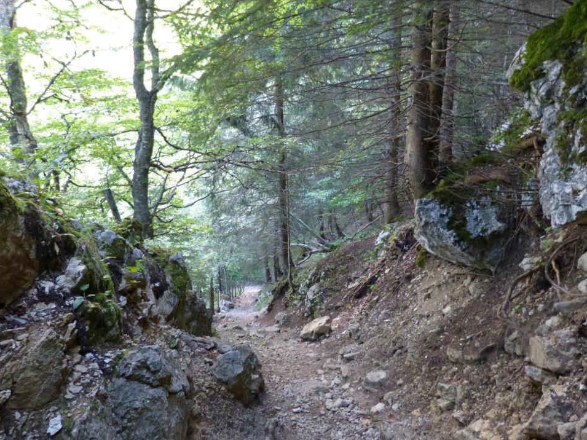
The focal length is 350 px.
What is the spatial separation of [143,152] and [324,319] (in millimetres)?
6149

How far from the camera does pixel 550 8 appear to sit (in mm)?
6303

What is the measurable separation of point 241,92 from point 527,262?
512 centimetres

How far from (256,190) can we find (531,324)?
11.7 m

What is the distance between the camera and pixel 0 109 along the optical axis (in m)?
9.29

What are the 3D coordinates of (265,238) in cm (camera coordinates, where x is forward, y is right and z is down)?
(1625, -129, 84)

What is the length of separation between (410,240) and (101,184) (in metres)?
9.25

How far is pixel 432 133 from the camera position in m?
6.19

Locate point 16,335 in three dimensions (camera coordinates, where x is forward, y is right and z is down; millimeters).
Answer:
(2890, -2309, 966)

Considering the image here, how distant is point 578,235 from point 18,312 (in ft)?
19.0

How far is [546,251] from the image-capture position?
4.41m

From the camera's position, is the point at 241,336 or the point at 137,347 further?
the point at 241,336

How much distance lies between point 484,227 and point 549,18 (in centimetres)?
269

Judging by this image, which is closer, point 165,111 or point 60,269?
point 60,269

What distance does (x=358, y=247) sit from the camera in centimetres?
1120

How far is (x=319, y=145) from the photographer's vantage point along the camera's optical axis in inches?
480

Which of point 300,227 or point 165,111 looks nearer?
point 165,111

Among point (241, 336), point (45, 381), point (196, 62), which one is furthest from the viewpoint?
point (241, 336)

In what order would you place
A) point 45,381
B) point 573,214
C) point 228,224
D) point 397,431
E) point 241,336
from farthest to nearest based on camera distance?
point 228,224
point 241,336
point 397,431
point 573,214
point 45,381

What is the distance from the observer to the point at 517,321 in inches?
164

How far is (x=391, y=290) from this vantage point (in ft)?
24.8

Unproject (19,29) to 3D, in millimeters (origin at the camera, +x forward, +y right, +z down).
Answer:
(8407, -6602, -4605)

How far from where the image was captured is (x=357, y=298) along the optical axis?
8733 millimetres
